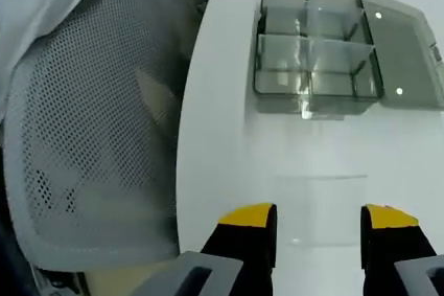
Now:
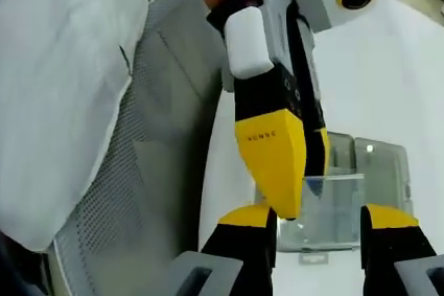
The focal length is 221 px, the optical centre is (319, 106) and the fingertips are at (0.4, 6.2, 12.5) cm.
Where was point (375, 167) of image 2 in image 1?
[390, 26]
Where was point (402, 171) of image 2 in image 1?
[425, 32]
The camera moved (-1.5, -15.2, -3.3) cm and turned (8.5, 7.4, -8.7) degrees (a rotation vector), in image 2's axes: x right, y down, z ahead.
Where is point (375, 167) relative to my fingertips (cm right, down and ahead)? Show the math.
Match in image 1: (390, 26)
Lens distortion: too large to triangulate
Depth by eye ≈ 33.3 cm
Right of the camera ≈ 8.9 cm
Down from the camera ≈ 9.6 cm
Offset = (right, down, depth) - fingertips = (8.9, 9.6, 33.3) - (0.4, 6.2, 12.5) = (8.5, 3.4, 20.8) cm
Would closing now pinch that exact spot? no
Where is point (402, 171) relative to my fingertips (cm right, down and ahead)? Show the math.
Match in image 1: (425, 32)
Lens distortion: too large to triangulate
Depth by eye ≈ 35.1 cm
Right of the camera ≈ 14.3 cm
Down from the camera ≈ 11.0 cm
Offset = (right, down, depth) - fingertips = (14.3, 11.0, 35.1) - (0.4, 6.2, 12.5) = (13.9, 4.8, 22.6) cm
Would closing now pinch that exact spot? no
